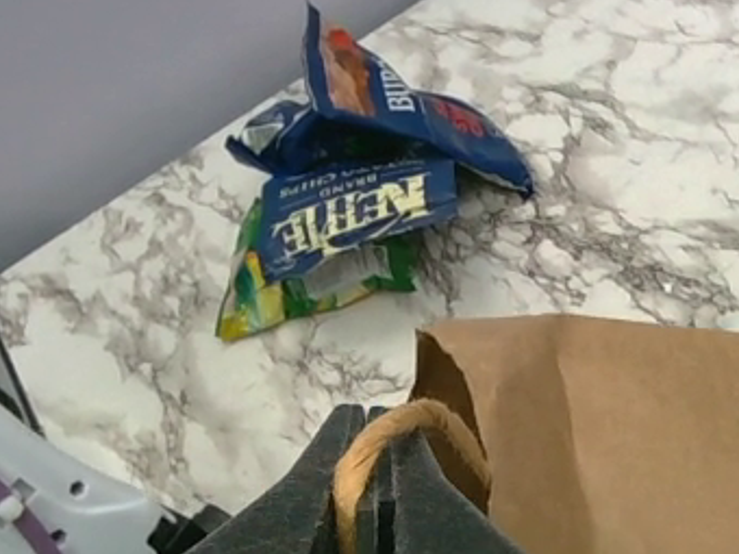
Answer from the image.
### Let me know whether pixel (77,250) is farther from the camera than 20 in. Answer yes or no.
yes

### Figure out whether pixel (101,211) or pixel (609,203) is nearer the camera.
pixel (609,203)

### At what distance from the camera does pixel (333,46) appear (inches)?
25.0 in

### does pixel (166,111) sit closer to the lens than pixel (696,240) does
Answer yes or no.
no

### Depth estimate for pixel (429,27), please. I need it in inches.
33.8 in

